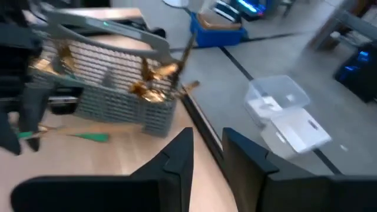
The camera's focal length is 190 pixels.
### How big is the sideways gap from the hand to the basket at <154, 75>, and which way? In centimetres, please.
7.5 cm left

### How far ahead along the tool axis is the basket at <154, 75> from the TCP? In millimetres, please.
272 mm

